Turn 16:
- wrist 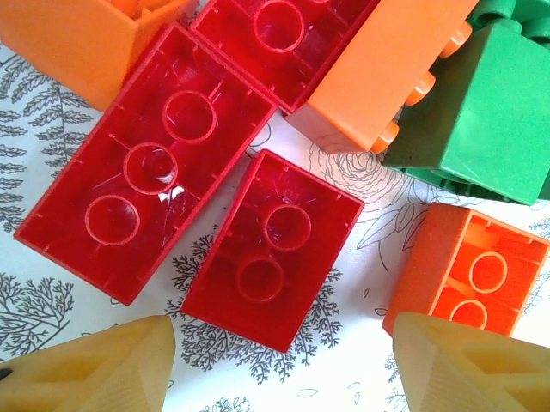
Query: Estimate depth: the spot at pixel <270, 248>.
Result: 3.9 inches
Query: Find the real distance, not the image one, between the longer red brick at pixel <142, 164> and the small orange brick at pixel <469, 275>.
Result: 4.0 inches
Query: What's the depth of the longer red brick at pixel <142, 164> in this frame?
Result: 3.5 inches
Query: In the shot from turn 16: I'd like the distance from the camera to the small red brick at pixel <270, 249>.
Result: 3.9 inches
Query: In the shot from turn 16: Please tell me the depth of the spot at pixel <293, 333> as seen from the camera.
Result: 3.8 inches
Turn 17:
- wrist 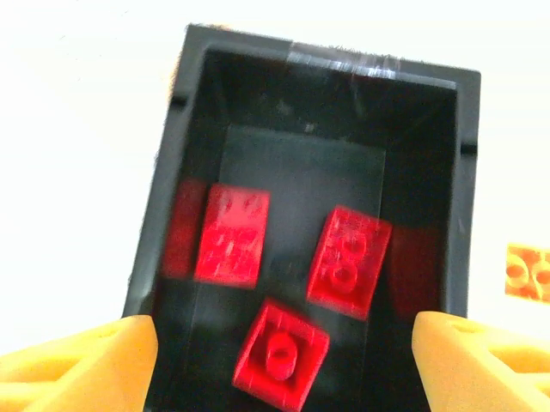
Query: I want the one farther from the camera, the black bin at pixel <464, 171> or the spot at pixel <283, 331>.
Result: the spot at pixel <283, 331>
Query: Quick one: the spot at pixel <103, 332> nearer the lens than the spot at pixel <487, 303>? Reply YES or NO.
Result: YES
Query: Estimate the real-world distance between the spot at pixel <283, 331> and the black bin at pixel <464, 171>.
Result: 4.0 inches
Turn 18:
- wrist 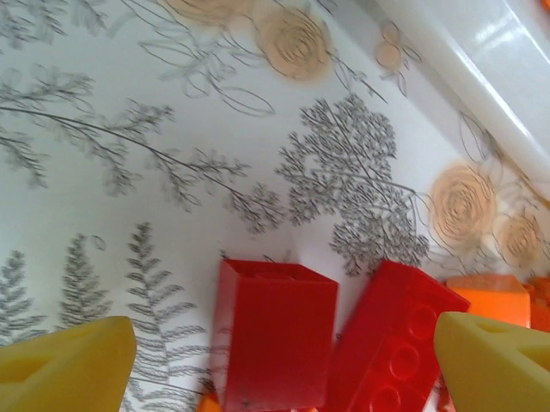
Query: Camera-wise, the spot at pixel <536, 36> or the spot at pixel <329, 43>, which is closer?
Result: the spot at pixel <536, 36>
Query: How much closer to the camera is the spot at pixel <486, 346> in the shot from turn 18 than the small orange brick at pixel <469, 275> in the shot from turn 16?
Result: 1.2 inches
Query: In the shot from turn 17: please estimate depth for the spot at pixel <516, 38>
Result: 8.8 inches
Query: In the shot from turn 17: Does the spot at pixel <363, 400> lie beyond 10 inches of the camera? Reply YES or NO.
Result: NO
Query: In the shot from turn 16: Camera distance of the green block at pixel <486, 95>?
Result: 3.3 inches
